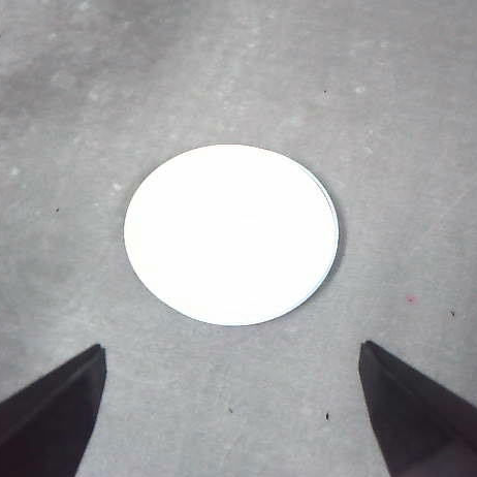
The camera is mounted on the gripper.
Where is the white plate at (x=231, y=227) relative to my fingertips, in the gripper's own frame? Left by 0.1 centimeters, down by 8.5 centimeters, forward by 35.6 centimeters.
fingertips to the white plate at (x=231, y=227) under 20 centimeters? No.
